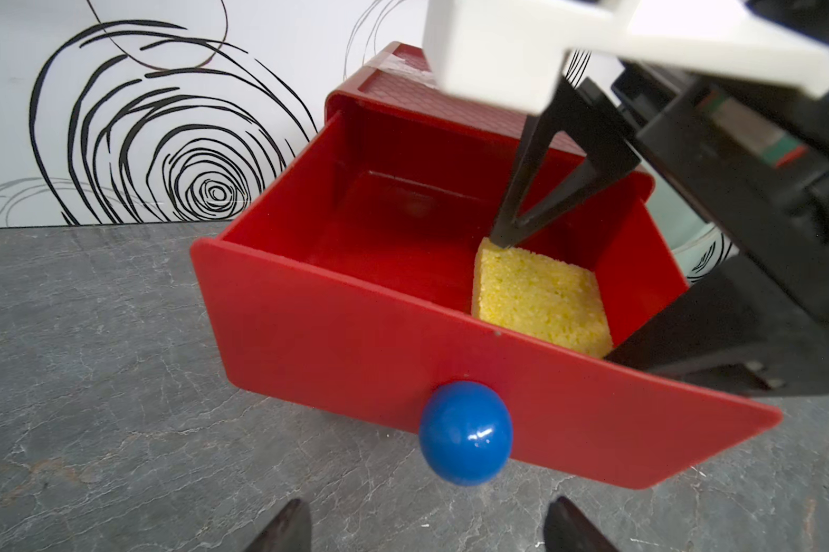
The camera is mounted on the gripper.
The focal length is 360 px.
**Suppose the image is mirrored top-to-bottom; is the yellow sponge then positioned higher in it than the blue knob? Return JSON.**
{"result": "no"}

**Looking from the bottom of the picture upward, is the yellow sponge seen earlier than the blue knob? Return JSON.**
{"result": "no"}

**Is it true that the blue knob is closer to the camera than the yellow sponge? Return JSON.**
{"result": "yes"}

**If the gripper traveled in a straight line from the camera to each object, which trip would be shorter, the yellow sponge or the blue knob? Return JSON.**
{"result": "the blue knob"}

